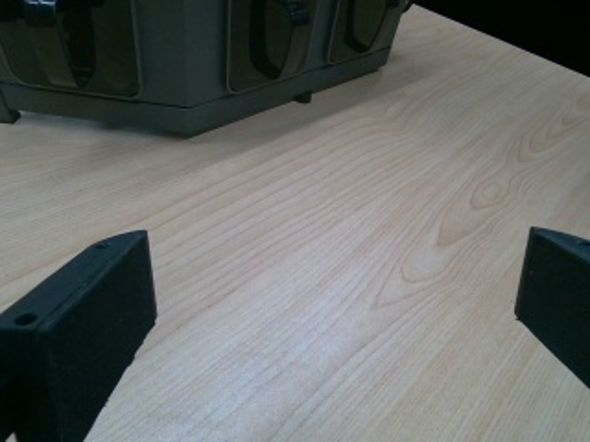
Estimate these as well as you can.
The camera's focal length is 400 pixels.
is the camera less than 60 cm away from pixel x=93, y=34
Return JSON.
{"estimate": true}
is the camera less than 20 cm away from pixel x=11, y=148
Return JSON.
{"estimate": false}
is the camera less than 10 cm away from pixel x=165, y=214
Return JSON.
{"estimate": false}
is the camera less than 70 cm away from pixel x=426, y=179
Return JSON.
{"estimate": true}
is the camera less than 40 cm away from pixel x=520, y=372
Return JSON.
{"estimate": true}
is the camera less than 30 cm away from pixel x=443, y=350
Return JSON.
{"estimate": true}
